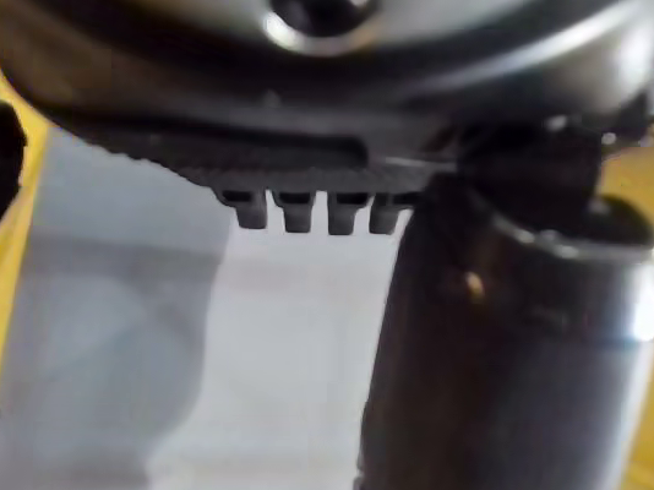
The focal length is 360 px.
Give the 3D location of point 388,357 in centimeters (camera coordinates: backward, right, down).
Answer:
(-6.0, 1.0, 1.9)

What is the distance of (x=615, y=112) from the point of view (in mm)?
50

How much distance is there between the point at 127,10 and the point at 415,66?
1.33 inches

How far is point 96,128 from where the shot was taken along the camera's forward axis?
0.174ft

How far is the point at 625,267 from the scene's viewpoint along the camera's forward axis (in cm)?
4.0

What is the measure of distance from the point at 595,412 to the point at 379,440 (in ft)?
0.108

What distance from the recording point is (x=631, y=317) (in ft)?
0.132

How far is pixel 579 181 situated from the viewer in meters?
0.049

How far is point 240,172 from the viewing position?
6.6 cm

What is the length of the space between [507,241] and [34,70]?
0.210 ft

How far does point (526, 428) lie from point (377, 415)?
25 mm

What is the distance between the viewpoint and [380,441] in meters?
0.061

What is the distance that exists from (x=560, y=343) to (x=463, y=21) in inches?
1.54

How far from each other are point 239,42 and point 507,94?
0.110 feet

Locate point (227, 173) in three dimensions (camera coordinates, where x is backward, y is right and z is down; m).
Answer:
(-0.067, -0.018, -0.013)

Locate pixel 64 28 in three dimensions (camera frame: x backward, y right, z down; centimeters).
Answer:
(-4.3, -3.1, -2.5)

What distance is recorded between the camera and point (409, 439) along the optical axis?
0.181 feet

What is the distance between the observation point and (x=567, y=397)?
0.043 meters
